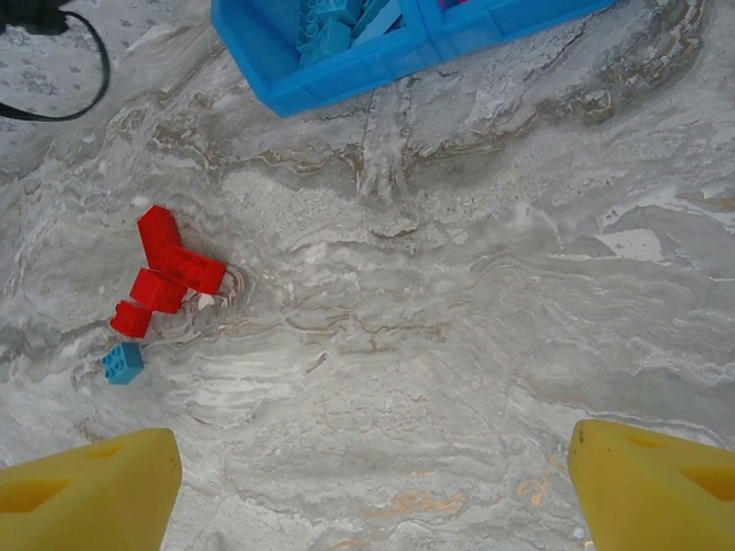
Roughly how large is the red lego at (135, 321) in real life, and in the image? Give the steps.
Physical size ≈ 3.5 cm
Edges: (115, 314), (147, 326)
Apparent size = sqrt((147 - 115)^2 + (326 - 314)^2) = 34 px
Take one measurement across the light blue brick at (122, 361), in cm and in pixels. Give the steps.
Physical size ≈ 3.5 cm
Edges: (112, 350), (135, 376)
Apparent size = sqrt((135 - 112)^2 + (376 - 350)^2) = 35 px
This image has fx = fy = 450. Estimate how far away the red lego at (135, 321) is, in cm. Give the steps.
Depth = focal length * physical size / apparent size = 450 * 3.5 / 34 = 46.3 cm
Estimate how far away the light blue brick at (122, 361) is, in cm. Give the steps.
Depth = focal length * physical size / apparent size = 450 * 3.5 / 35 = 45.0 cm
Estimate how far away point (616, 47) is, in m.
0.297
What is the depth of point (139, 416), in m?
0.449
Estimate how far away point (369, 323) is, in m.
0.344
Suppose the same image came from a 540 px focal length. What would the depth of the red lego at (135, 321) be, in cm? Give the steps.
Depth = focal length * physical size / apparent size = 540 * 3.5 / 34 = 55.6 cm
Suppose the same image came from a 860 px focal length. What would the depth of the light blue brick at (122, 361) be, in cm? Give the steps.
Depth = focal length * physical size / apparent size = 860 * 3.5 / 35 = 86.0 cm
